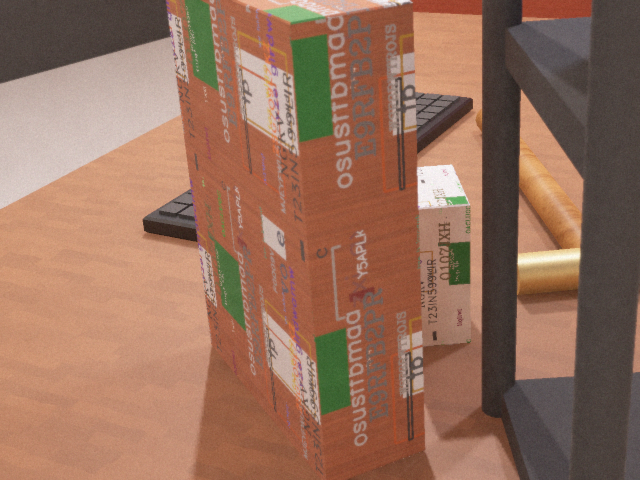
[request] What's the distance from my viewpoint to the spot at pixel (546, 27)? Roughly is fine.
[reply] 17 inches or so.
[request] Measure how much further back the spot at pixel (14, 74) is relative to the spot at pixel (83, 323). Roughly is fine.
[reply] Roughly 117 inches farther from the camera.
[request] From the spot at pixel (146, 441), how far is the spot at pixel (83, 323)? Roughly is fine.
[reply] It comes to 6 inches.
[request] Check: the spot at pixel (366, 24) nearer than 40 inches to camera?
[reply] yes
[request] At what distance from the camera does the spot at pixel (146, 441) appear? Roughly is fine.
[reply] 21 inches, roughly.
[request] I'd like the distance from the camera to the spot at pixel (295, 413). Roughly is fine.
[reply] About 20 inches from the camera.
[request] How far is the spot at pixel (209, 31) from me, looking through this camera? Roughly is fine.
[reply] That's 19 inches.
